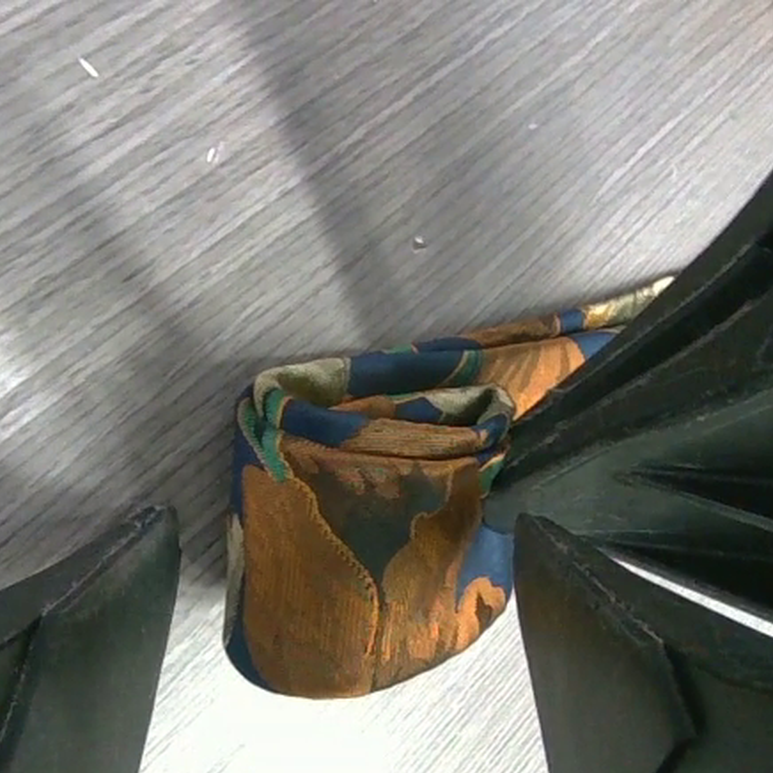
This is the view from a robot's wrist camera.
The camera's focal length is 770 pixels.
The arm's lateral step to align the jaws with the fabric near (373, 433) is 0.6 centimetres right.
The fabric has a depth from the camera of 13.9 centimetres.
